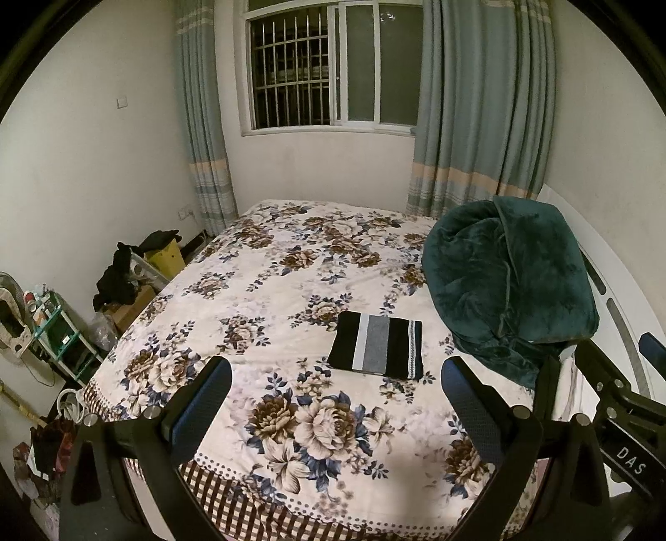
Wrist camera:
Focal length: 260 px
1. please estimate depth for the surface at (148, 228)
68.1 inches
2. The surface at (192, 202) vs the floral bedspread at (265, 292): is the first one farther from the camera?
yes
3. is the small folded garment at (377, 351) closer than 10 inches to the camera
no
